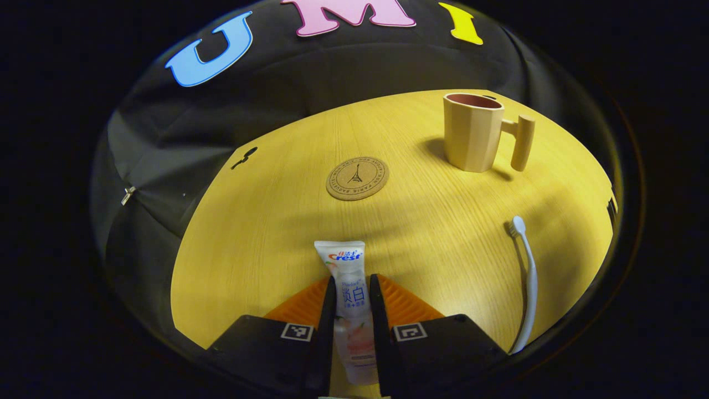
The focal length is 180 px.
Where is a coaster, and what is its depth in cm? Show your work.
Position in the image: (358, 178)
Endpoints: (327, 188), (387, 168)
Apparent span = sqrt((387 - 327)**2 + (188 - 168)**2) = 63 px
Actual span ~ 9.3 cm
Depth = focal length * actual span / apparent span = 180 * 9.3 / 63 = 26.6 cm
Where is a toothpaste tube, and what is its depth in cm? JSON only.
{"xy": [340, 254], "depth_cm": 14.1}
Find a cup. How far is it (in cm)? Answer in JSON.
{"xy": [473, 112], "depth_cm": 13.2}
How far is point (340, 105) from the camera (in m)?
0.516
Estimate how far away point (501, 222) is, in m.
0.144
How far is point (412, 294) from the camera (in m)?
0.104
